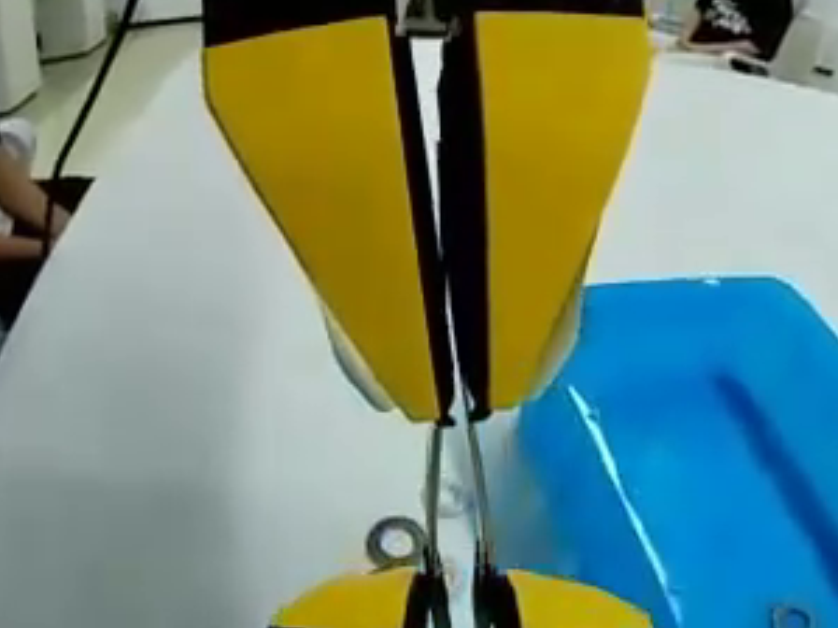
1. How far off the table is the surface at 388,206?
13.7 cm
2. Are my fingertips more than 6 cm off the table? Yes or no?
no
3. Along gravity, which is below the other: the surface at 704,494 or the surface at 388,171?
the surface at 704,494
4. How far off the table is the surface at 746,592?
0.0 cm
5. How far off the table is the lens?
16.6 cm
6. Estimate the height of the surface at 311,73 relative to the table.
14.9 cm
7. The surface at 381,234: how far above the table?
13.4 cm
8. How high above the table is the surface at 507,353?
12.1 cm
